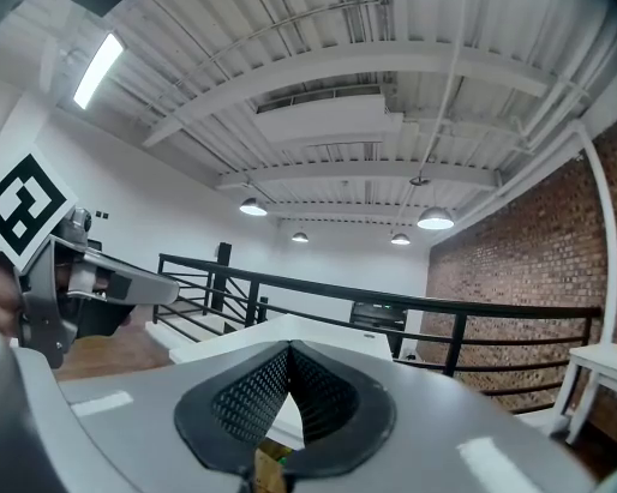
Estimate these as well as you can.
What depth would a depth sensor at the camera report for the surface at column 324, row 103? About 1.5 m.
From where the camera is, is the surface at column 366, row 278 the more distant one compared to the surface at column 148, row 340? (yes/no) Yes
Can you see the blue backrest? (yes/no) No
